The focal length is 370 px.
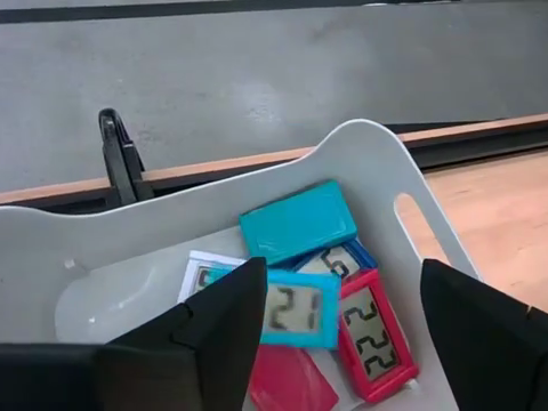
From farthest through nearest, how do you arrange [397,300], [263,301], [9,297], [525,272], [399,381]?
[525,272] > [397,300] > [399,381] > [9,297] > [263,301]

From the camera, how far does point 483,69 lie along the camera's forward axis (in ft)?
5.132

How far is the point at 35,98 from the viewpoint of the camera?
1228 mm

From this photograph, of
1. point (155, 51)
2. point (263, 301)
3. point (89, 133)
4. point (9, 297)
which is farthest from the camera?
point (155, 51)

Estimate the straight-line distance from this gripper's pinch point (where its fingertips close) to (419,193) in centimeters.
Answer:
8.9

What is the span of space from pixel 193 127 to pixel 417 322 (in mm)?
1141

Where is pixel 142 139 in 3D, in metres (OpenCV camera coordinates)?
(-0.410, -0.206, 1.204)

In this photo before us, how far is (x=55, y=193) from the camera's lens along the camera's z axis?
0.221 meters

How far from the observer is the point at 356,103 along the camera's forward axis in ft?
4.513

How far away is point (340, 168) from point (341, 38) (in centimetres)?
149.4

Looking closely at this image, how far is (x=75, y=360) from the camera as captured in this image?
0.037 meters

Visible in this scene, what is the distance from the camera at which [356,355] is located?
19.0 cm

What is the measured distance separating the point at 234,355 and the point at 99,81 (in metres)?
1.403

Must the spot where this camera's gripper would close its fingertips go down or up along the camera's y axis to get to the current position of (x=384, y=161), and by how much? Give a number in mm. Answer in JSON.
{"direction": "up", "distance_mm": 43}

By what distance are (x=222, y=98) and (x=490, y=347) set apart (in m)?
1.321

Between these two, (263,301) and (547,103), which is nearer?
(263,301)

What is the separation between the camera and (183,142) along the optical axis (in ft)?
3.989

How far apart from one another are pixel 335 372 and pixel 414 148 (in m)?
0.170

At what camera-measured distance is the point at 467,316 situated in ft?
0.248

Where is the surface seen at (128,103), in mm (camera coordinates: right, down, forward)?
(-472, -334, 1257)

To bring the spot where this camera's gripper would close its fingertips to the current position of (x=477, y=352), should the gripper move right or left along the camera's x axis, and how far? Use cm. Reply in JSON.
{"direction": "right", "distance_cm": 2.2}

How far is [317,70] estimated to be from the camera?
1.422 meters

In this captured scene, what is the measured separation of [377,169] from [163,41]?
1406 mm

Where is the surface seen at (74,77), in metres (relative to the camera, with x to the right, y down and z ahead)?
(-0.652, -0.423, 1.279)

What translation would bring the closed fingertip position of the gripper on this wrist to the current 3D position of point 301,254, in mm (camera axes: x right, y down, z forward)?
(-5, 7, 95)

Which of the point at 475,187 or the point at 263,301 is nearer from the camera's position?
the point at 263,301

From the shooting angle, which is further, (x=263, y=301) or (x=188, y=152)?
(x=188, y=152)
